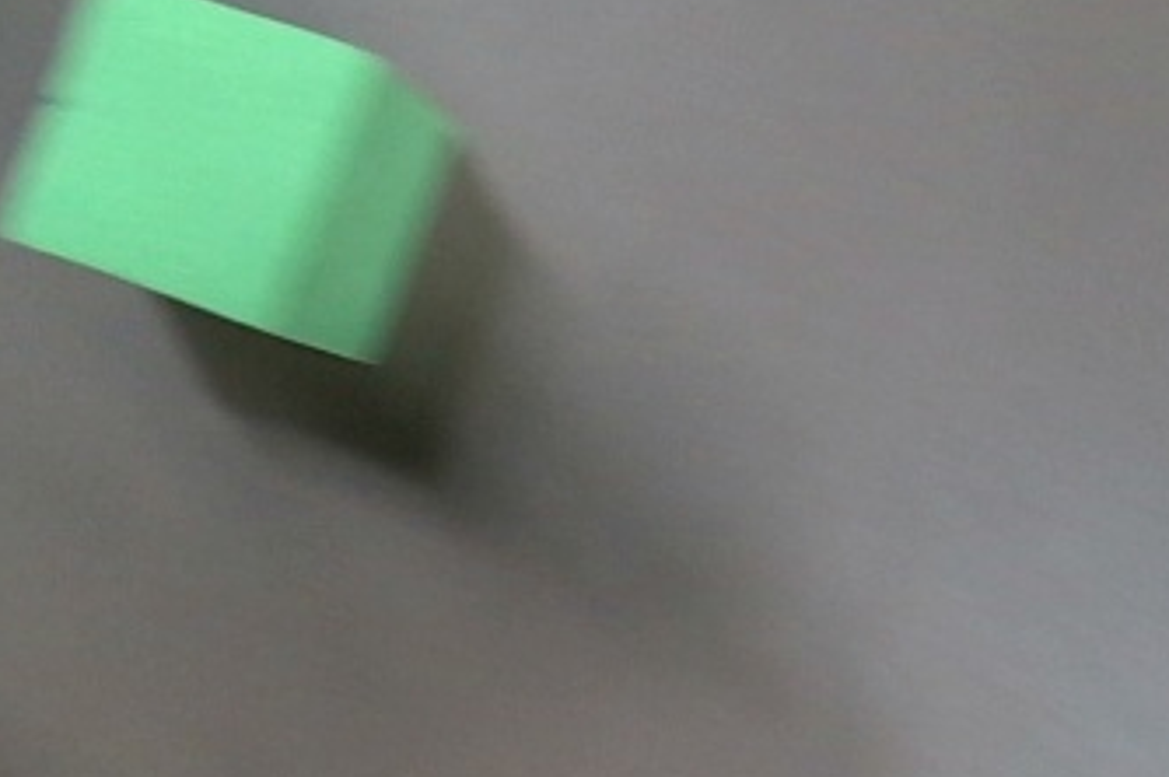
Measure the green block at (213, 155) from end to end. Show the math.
Physical span ≈ 8.4 cm
Endpoints: (45, 95), (424, 230)
Apparent span = √((424 − 45)² + (230 − 95)²) = 402 px
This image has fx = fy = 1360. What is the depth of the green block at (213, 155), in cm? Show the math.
Distance = focal length × physical span / apparent span = 1360 × 8.4 / 402 = 28.4 cm
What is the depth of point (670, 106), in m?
0.321
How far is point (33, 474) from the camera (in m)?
0.334
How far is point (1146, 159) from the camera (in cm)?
31.0
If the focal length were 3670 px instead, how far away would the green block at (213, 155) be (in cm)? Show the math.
Distance = focal length × physical span / apparent span = 3670 × 8.4 / 402 = 76.7 cm
